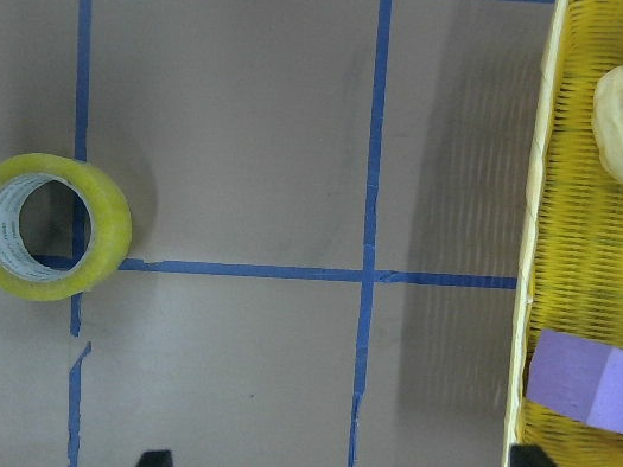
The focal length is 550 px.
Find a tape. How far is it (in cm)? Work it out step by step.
Pixel: (2, 257)
Edge pixels: (48, 154), (48, 300)
Apparent size = 300 - 154 = 146 px
Actual size ~ 10.9 cm
Depth = focal length * actual size / apparent size = 550 * 10.9 / 146 = 41.1 cm
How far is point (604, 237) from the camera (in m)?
0.463
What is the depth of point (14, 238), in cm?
44.7
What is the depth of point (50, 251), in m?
0.462
